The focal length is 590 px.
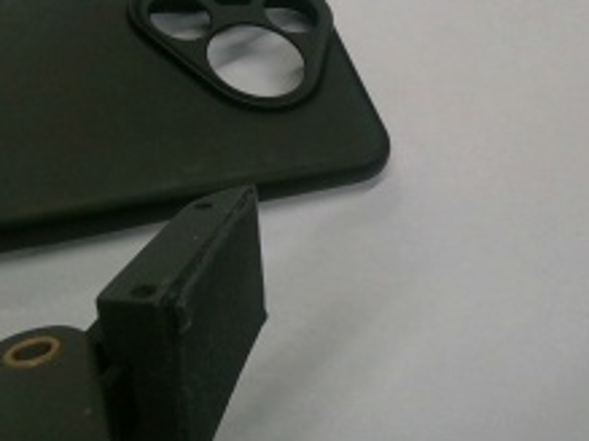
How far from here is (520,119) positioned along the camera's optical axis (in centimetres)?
21.2

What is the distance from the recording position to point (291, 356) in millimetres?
150

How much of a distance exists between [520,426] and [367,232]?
6.9cm

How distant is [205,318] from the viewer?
78mm

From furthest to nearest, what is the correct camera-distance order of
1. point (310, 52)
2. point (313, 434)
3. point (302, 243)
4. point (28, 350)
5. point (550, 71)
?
point (550, 71) → point (310, 52) → point (302, 243) → point (313, 434) → point (28, 350)

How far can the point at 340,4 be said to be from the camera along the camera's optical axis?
220 mm

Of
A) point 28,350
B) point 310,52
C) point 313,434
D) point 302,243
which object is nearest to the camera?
point 28,350

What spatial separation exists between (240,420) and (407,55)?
0.143 m

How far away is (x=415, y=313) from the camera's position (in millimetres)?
162

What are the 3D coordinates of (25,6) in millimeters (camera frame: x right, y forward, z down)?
(-72, 173, -58)

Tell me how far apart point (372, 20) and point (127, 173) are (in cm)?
11.6

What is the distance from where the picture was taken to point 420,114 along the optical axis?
0.201 m

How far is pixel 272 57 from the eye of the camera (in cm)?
19.8

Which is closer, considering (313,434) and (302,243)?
(313,434)

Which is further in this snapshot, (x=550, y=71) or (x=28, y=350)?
(x=550, y=71)

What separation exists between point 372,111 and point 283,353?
8.1cm

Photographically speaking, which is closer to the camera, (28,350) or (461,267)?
(28,350)

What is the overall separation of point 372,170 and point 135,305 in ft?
0.386

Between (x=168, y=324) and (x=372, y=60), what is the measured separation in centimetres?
16.2

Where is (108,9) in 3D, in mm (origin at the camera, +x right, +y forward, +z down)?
(-52, 178, -61)

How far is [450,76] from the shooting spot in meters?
0.215

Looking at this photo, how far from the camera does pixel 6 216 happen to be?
0.469 ft

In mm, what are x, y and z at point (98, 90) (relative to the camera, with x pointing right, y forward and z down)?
(-50, 164, -34)
